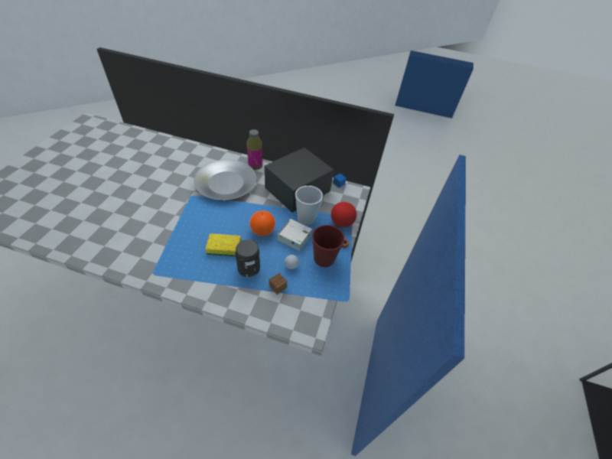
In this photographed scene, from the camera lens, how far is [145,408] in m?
1.51

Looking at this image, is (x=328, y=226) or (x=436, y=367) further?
(x=328, y=226)

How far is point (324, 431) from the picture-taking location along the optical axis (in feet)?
4.94

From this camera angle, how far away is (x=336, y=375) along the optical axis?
166.5cm

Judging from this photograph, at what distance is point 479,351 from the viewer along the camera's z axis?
1.80 meters

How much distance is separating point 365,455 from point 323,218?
1071 mm

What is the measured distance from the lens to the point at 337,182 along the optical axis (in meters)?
1.20

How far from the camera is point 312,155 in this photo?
3.809 ft

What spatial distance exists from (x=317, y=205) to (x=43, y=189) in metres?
0.88

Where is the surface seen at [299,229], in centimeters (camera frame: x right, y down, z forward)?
(-1.9, -0.1, 102.8)

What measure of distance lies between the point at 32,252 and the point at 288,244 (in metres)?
0.70

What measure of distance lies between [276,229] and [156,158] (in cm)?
54.7

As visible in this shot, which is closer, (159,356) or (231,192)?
(231,192)

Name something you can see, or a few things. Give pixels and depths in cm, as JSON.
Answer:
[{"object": "plate", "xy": [225, 179], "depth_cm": 119.1}, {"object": "bottle", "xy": [255, 150], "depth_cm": 117.7}, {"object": "sponge", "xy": [222, 245], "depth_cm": 97.5}, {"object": "cup", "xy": [328, 241], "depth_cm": 99.2}]

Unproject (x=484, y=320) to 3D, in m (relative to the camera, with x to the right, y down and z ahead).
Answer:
(0.997, 0.510, 1.920)

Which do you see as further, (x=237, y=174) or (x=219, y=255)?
(x=237, y=174)

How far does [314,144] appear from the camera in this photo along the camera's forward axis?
1.39 meters

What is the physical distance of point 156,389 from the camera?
1567 millimetres
